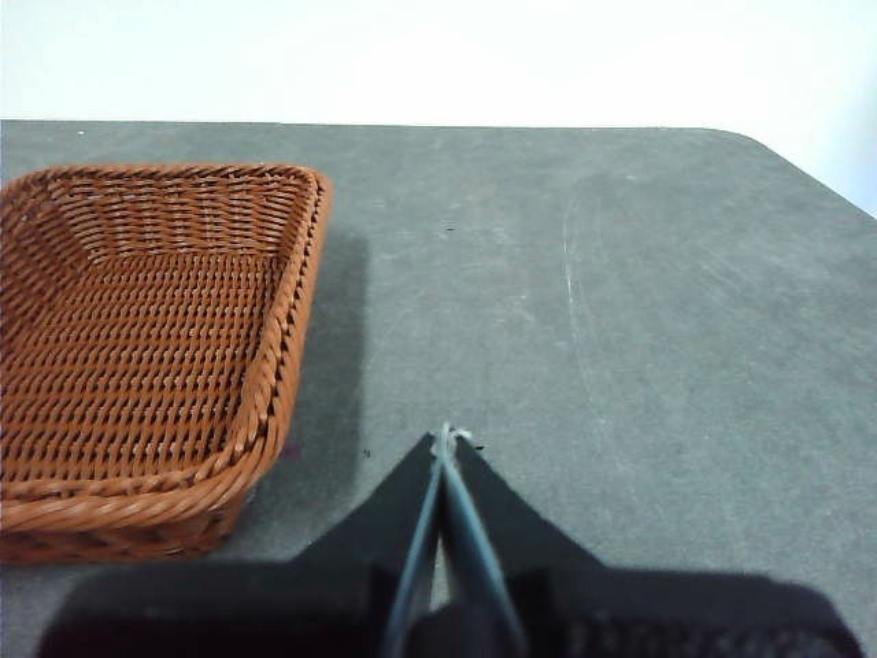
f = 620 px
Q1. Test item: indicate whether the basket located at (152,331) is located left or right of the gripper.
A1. left

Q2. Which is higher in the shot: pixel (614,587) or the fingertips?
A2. the fingertips

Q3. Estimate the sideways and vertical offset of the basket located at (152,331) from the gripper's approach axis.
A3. left by 16.6 centimetres / down by 5.6 centimetres

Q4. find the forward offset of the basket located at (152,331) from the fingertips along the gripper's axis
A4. 21.0 centimetres

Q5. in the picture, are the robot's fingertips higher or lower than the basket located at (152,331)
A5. lower

